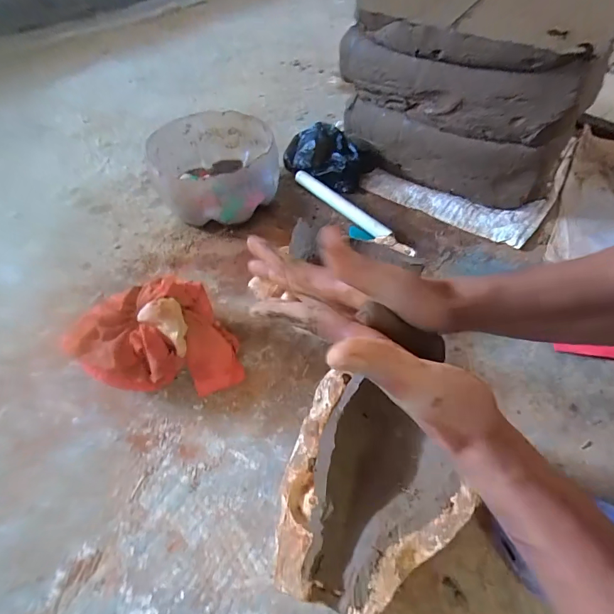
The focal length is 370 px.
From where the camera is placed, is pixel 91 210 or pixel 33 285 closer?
pixel 33 285

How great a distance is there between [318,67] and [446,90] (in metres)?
0.708

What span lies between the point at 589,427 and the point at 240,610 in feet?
1.539

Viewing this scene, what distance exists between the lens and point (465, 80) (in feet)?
1.917

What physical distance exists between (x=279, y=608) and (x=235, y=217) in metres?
0.579

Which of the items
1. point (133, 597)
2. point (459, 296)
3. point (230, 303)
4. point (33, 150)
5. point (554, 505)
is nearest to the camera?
point (554, 505)

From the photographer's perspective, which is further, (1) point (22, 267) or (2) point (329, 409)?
(1) point (22, 267)

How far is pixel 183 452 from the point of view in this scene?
478 millimetres

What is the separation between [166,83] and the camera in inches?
45.23

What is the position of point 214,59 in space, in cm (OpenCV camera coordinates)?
(-29.7, -79.3, 119.0)

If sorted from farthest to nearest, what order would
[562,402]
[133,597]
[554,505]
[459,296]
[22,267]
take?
[22,267]
[562,402]
[133,597]
[459,296]
[554,505]

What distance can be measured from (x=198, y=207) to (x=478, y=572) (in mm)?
647

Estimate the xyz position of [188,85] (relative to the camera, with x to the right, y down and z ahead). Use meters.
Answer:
(-0.371, -0.696, 1.164)

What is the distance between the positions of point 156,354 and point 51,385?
0.220 m

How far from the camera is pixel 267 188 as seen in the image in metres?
0.689

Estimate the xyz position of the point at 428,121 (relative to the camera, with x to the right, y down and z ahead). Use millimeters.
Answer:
(218, -332, 664)

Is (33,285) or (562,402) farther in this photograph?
(33,285)

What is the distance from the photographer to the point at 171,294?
469 millimetres

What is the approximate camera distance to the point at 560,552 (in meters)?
0.191

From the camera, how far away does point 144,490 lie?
1.489 ft

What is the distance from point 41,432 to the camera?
501mm

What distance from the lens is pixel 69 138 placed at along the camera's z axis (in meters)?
0.928

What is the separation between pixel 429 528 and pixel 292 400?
8.95 inches
